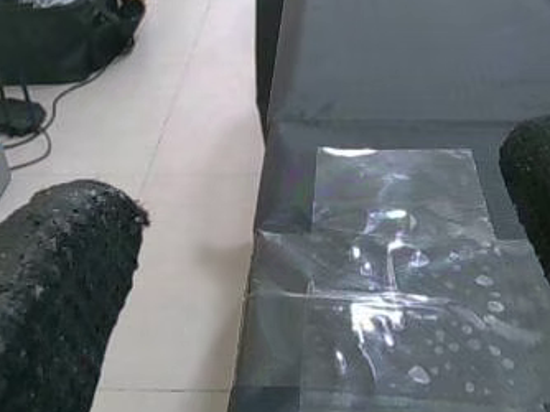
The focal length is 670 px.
[INFO] camera-to-surface at [270, 369] distance: 18 centimeters
[INFO] camera range to the surface at [425, 180]: 25 centimeters
[INFO] depth to the surface at [404, 43]: 34 centimeters
[INFO] the surface at [261, 0] depth (from camera): 86 centimeters
[INFO] the surface at [285, 322] distance from lens: 20 centimeters
[INFO] viewer distance to the surface at [343, 337]: 19 centimeters
